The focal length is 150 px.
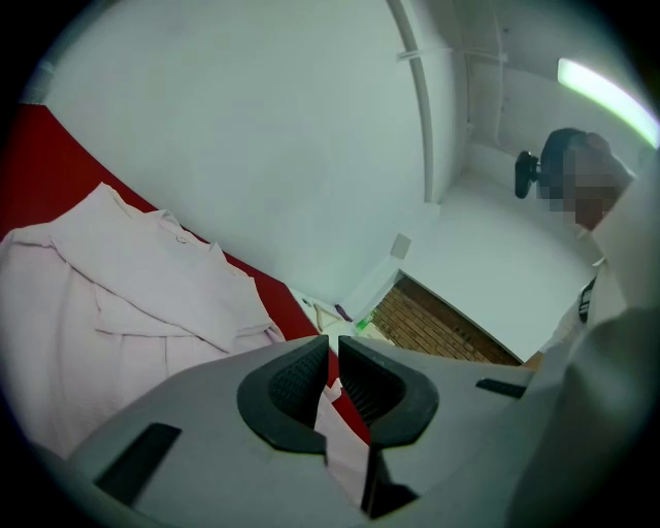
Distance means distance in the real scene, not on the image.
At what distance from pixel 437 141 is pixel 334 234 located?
1.105m

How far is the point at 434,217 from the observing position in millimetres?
1361

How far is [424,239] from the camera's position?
55.25 inches

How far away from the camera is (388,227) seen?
1.175 m

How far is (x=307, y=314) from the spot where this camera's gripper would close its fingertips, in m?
0.597

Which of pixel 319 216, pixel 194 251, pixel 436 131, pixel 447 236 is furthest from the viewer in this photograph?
pixel 447 236

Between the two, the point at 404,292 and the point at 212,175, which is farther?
the point at 404,292

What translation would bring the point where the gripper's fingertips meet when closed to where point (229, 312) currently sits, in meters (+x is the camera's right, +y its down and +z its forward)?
(-0.222, 0.053, 0.168)

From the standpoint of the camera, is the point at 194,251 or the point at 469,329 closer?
the point at 194,251

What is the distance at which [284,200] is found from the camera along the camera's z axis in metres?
0.560

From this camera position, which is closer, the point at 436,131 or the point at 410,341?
the point at 436,131

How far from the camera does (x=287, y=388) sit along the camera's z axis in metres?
0.065

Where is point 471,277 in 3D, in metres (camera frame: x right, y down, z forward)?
(1.194, 0.143, 1.091)

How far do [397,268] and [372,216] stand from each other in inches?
25.79

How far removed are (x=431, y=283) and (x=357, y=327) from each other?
750mm

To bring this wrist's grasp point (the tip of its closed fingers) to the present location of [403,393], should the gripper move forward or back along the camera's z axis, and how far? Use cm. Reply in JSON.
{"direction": "back", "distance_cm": 5.9}

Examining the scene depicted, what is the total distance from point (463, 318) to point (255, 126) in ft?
5.977

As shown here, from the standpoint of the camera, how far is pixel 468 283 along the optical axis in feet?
3.570

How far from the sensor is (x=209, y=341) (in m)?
0.184

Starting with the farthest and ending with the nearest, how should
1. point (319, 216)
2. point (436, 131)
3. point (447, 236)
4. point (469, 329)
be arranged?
point (447, 236) → point (469, 329) → point (436, 131) → point (319, 216)

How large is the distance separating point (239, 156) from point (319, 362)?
0.557 metres

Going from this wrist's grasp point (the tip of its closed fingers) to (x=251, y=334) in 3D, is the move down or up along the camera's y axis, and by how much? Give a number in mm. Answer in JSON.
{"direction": "down", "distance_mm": 99}

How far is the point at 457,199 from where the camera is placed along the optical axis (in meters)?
1.422

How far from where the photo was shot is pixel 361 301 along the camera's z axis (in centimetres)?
135.6

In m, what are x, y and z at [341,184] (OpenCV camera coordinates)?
(0.038, -0.362, 0.685)

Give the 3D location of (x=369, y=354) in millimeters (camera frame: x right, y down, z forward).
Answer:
(21, 54, 81)

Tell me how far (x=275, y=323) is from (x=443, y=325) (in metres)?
1.421
